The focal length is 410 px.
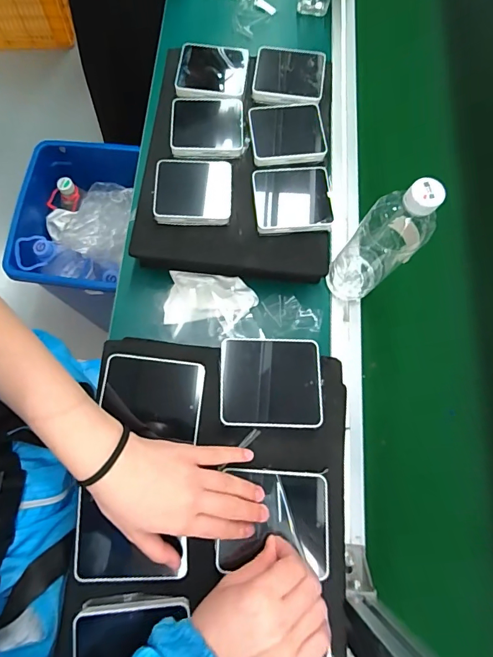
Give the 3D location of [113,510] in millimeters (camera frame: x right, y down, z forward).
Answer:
(-104, 136, 317)

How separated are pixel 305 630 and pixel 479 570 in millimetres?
302

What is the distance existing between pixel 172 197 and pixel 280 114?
0.665ft

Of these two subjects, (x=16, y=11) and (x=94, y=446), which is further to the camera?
(x=16, y=11)

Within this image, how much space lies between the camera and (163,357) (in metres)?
0.412

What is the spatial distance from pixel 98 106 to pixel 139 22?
449 mm

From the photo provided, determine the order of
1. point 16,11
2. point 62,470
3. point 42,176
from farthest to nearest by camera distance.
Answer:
point 16,11, point 42,176, point 62,470

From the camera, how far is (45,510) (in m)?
0.367

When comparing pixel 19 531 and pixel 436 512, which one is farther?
pixel 436 512

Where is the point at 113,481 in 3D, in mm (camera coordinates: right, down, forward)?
(-103, 112, 311)

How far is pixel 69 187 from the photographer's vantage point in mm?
844

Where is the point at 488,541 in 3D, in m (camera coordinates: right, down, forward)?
(0.281, 0.247, 0.546)

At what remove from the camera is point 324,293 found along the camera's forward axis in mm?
591

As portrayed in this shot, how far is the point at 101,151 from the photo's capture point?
2.700 ft

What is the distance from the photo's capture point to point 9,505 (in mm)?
332

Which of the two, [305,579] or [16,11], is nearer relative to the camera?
[305,579]

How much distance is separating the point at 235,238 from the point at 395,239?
0.633 ft

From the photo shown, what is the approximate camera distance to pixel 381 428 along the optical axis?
563 millimetres

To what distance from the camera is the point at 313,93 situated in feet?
1.893

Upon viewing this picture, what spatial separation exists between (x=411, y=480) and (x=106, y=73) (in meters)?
1.313

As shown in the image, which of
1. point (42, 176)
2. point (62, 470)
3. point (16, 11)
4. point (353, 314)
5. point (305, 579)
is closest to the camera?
point (305, 579)

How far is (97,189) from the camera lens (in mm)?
811

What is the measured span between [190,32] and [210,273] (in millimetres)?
469
